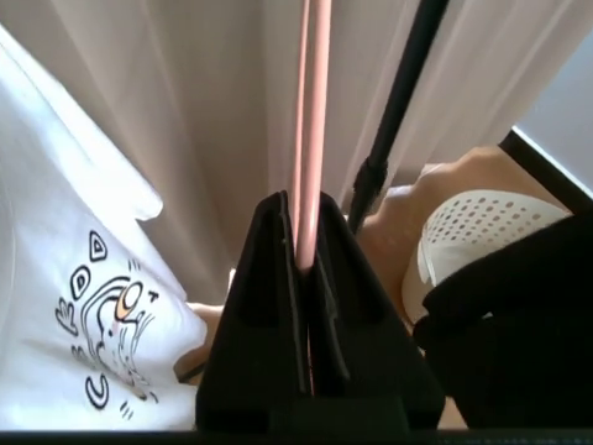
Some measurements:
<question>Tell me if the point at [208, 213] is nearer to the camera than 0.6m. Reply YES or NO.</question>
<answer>NO</answer>
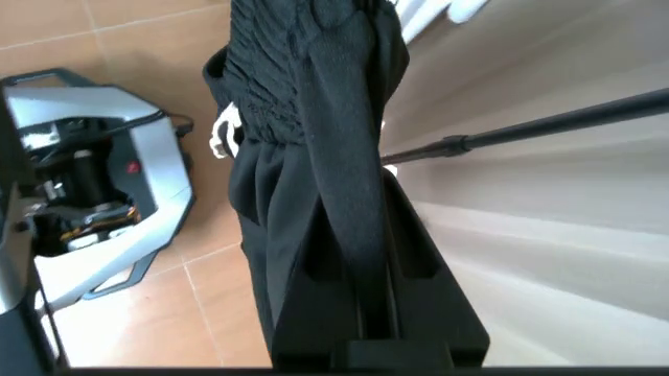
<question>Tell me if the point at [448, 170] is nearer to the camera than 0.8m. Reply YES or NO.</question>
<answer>NO</answer>
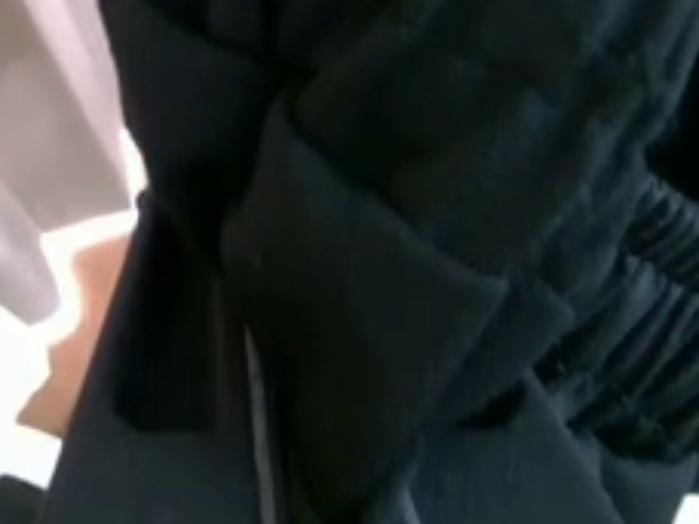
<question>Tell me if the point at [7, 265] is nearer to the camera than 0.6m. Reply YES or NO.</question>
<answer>NO</answer>
